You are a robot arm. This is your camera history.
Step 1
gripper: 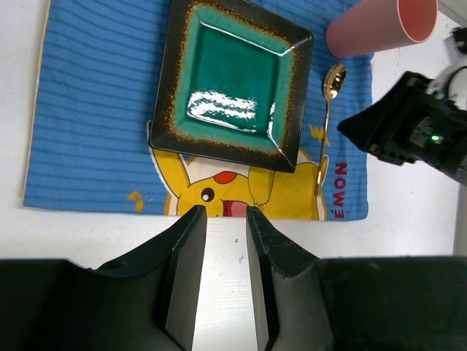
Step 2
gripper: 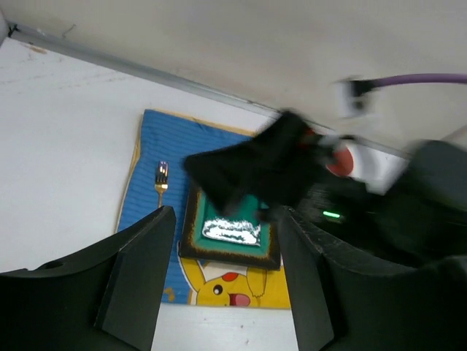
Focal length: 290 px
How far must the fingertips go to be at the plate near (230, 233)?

It measures 42.7 centimeters.

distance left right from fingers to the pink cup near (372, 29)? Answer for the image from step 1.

My estimate is 18.8 centimeters to the right.

